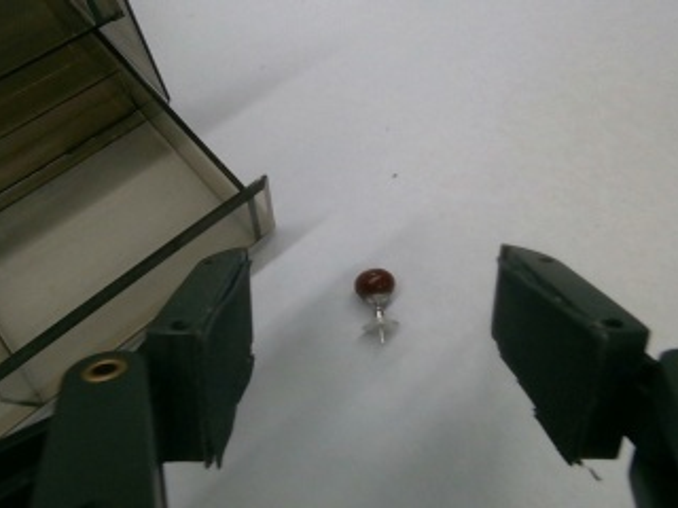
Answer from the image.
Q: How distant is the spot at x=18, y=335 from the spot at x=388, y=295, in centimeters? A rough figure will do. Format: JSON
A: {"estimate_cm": 10}
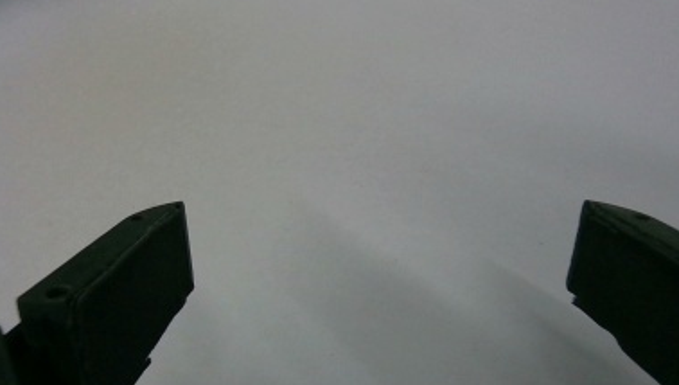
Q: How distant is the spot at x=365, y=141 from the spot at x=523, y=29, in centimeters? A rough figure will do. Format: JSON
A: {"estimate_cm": 11}
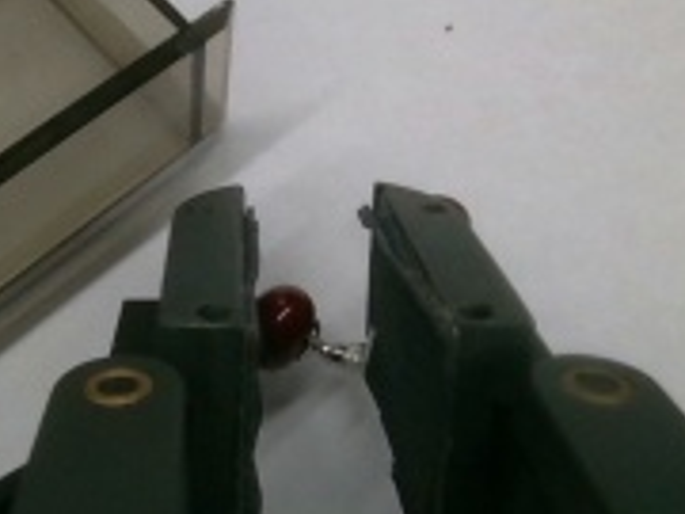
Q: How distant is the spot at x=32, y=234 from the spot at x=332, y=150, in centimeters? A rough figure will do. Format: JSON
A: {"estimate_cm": 5}
